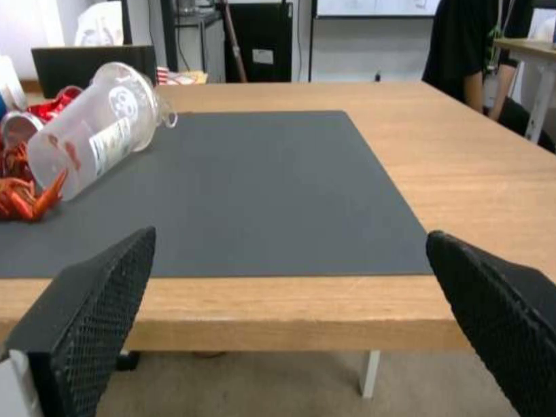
What's the 3D distance the surface at (501,68) to the surface at (390,36) (millimetres)?

1274 millimeters.

Is it the table at pixel (499,181) or the surface at (36,318) that's farther from the camera?

The table at pixel (499,181).

